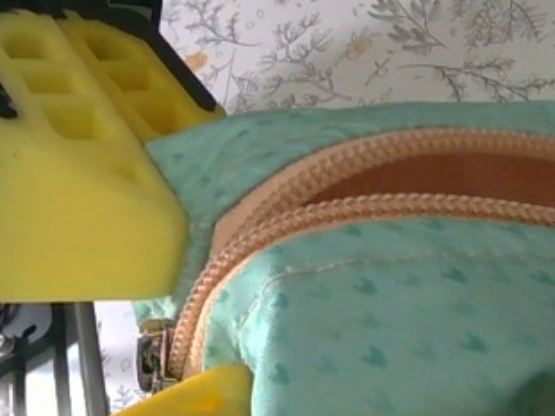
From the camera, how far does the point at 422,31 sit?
0.392 metres

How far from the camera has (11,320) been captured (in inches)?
16.38

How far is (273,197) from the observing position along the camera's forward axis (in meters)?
0.094

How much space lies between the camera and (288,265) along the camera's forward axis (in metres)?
0.079

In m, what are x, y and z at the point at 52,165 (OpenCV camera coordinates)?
(-0.036, -0.007, 0.110)

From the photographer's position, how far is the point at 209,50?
19.18 inches

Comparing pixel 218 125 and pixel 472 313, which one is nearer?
pixel 472 313

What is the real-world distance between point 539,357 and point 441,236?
0.054 feet

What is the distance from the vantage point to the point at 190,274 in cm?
11.1

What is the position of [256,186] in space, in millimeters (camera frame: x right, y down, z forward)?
(-3, -3, 101)

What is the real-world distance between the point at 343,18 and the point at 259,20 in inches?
2.77

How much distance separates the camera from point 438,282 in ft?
0.247

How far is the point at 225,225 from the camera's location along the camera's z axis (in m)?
0.100

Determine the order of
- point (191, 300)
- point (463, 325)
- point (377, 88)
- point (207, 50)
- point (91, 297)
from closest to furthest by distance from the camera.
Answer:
point (463, 325), point (191, 300), point (91, 297), point (377, 88), point (207, 50)

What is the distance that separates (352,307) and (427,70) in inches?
12.60

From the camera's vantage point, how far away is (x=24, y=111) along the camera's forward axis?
11.4 centimetres

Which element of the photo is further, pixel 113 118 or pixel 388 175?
pixel 113 118

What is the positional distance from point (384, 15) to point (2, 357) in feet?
0.990

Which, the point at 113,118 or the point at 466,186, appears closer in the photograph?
the point at 466,186

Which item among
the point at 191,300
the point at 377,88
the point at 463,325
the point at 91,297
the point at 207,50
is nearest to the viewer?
the point at 463,325

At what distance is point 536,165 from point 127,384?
305 millimetres

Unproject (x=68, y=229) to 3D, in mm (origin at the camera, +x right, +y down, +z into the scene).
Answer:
(-34, 3, 113)

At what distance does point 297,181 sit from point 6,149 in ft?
0.162
